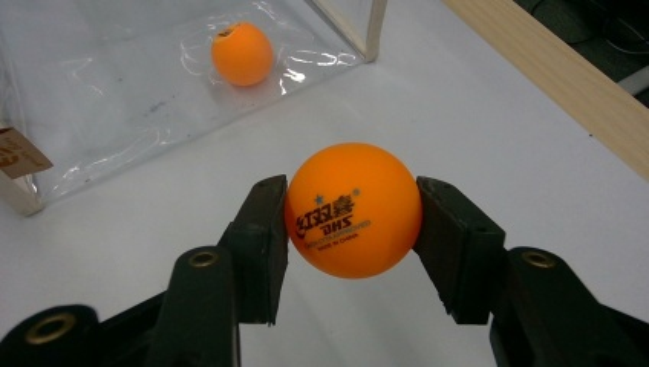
**Determine the physical width of the orange ball at x=352, y=208. (Unit: inches)**
1.3 inches.

**What is the distance between the camera and the orange ball at x=352, y=208 in inches?**
2.7 inches.

